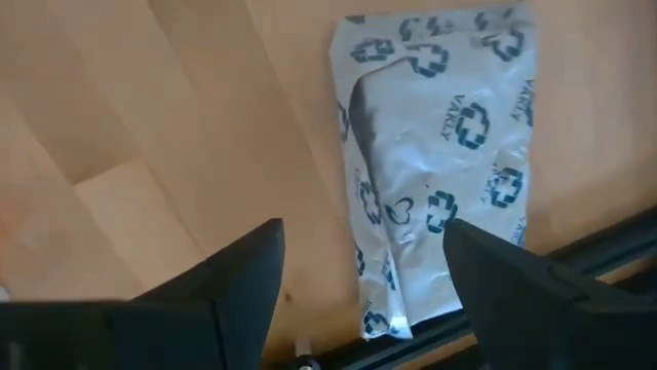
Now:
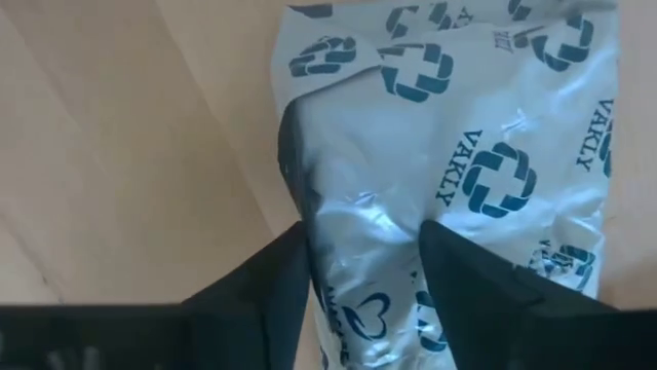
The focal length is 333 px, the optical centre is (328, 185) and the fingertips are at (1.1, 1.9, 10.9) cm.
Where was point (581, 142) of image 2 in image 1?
[515, 104]
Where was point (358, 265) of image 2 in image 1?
[396, 178]
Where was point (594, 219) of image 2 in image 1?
[521, 151]
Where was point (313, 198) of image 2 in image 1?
[370, 135]
